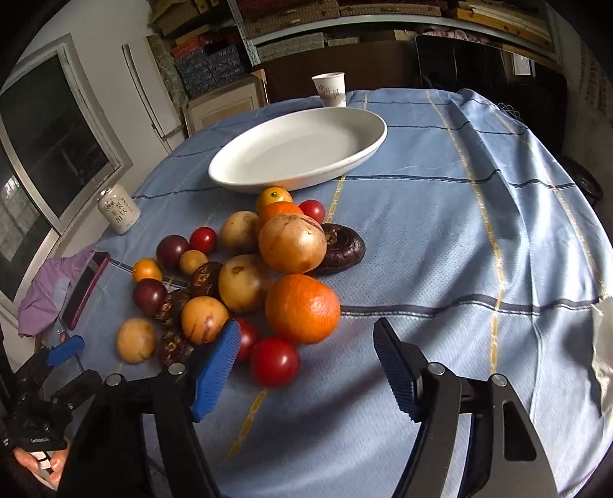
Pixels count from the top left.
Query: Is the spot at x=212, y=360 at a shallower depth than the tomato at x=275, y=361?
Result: Yes.
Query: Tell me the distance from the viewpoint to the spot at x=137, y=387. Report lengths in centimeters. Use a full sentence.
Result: The camera sees the spot at x=137, y=387 at a depth of 6.1 centimeters.
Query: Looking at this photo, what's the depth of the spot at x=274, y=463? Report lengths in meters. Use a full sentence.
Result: The depth of the spot at x=274, y=463 is 0.098 meters.
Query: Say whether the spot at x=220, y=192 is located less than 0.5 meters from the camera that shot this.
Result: Yes.
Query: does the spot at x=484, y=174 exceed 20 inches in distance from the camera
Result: No.
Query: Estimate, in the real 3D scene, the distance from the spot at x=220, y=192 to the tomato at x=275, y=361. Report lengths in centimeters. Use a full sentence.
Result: From the spot at x=220, y=192 to the tomato at x=275, y=361 it is 27.3 centimeters.
